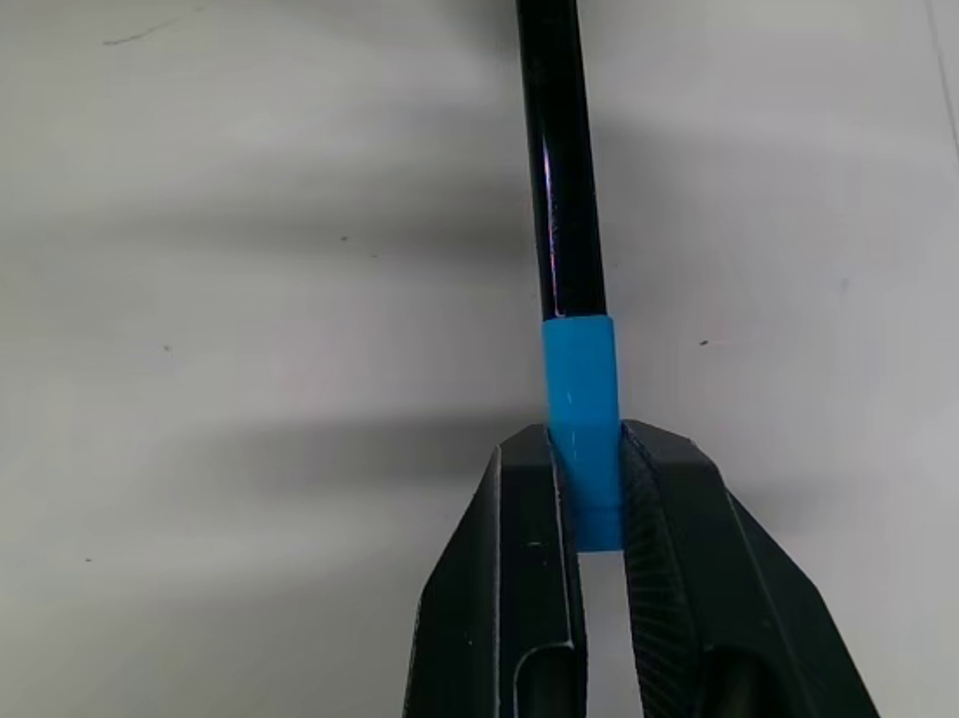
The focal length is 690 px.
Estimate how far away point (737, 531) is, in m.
0.070
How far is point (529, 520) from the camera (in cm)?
7.2
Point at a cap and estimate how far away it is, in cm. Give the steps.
Pixel: (578, 395)
Endpoints: (578, 317), (594, 551)
Size in pixels = sqrt((594 - 578)**2 + (551 - 317)**2) = 235 px
True size ~ 3.2 cm
Depth = focal length * true size / size in pixels = 690 * 3.2 / 235 = 9.4 cm
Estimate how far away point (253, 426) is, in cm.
13.8
